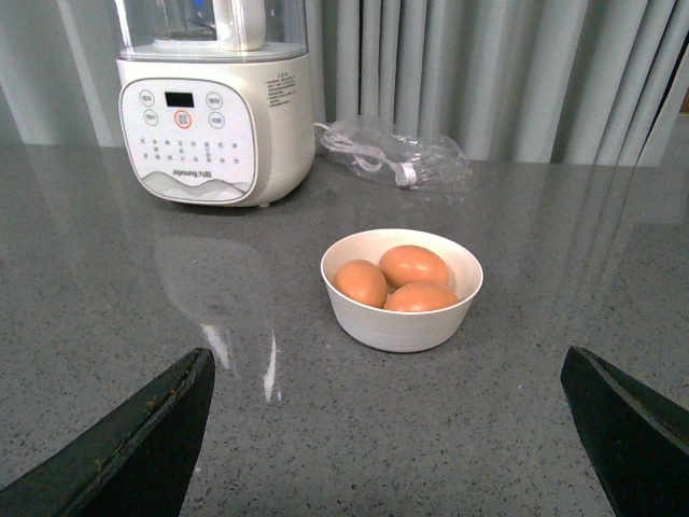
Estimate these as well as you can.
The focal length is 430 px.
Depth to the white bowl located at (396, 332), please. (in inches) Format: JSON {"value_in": 11.1}
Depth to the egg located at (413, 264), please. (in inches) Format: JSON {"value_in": 13.1}
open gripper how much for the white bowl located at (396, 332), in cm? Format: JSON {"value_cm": 10.5}
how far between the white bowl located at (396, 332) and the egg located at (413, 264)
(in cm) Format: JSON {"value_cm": 7.0}
